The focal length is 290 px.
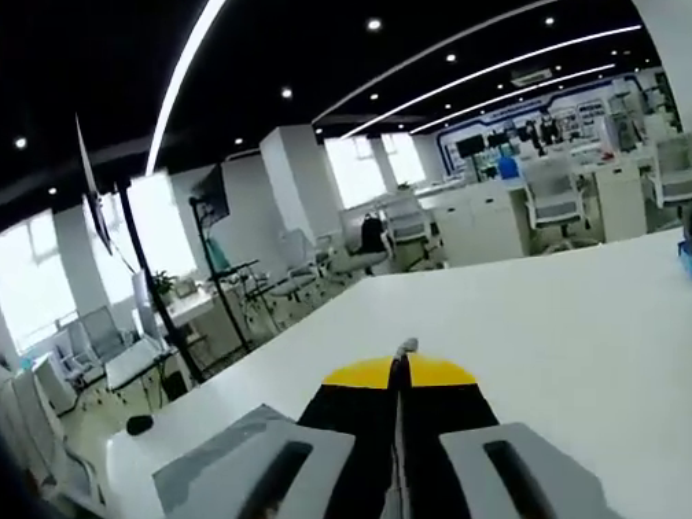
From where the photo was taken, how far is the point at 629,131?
1.607 metres

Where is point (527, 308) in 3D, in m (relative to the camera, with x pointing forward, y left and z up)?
(0.540, -0.390, -0.118)

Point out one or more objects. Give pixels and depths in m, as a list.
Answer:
- worktop (596,359): 0.306 m

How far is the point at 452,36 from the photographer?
270.0 centimetres

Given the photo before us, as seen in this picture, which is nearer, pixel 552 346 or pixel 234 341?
pixel 552 346

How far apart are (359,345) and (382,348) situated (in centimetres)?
7.8

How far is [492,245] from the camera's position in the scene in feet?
8.047

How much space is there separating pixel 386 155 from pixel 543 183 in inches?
139.86

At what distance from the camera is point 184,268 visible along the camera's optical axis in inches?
163.96

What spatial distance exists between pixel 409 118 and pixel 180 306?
491.6 cm

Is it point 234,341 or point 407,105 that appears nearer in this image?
point 234,341

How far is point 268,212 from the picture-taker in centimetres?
508.1

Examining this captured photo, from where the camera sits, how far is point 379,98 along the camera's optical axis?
184.15 inches

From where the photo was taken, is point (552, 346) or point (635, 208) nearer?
point (552, 346)

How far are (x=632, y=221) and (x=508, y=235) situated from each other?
3.826ft

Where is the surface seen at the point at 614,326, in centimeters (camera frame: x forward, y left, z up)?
(33.4, -45.2, -13.7)

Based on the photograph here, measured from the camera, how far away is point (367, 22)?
2.403 metres

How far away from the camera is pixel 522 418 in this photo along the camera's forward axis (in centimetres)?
30.2
